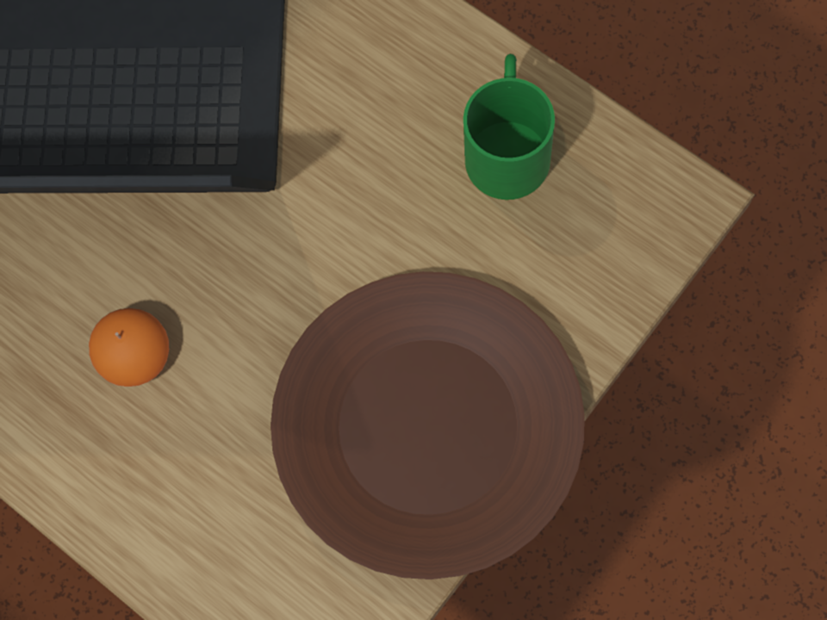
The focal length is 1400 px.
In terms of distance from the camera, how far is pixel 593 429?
6.001ft

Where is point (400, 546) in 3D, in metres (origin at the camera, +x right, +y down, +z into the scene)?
(-0.010, 0.185, 1.092)

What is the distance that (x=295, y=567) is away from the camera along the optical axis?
1.106 m

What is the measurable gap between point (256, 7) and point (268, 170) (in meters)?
0.157

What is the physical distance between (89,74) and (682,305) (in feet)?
3.061

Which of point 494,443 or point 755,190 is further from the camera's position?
point 755,190

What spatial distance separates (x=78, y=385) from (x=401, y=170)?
0.326 metres

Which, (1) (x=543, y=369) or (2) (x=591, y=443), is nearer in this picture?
(1) (x=543, y=369)

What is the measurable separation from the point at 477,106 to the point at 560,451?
29.0cm

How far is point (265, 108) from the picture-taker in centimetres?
121.1

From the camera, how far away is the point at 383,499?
111.4 cm

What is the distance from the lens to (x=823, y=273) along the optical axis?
1.875 m

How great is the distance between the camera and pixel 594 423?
72.10 inches

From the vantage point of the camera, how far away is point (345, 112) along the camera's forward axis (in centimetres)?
121.9

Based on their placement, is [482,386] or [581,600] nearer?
[482,386]

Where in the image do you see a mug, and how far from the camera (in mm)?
[507,133], 1201 mm

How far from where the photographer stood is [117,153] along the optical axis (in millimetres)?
1204

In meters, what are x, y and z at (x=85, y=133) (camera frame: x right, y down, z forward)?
(-0.284, -0.153, 1.211)
